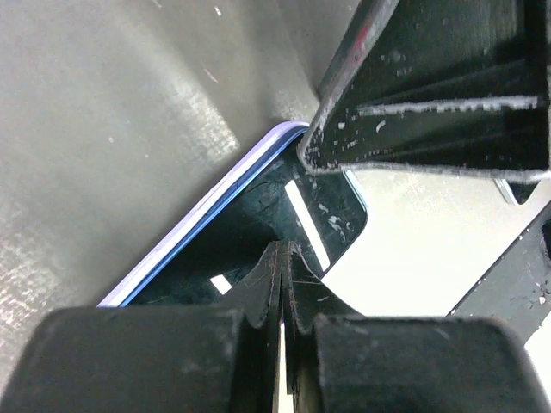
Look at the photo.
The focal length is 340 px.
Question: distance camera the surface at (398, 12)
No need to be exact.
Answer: 82 millimeters

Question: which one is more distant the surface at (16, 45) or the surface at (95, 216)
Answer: The surface at (95, 216)

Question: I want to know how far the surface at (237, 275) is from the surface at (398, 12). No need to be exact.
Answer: 115 millimeters

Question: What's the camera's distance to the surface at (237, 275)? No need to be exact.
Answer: 151 millimeters

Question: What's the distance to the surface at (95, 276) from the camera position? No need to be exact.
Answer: 133 millimeters

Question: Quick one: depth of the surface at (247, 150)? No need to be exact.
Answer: 150 millimeters

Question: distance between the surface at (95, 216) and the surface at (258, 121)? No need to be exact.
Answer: 77 millimeters

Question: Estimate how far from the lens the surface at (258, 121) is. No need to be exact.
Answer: 149 millimeters

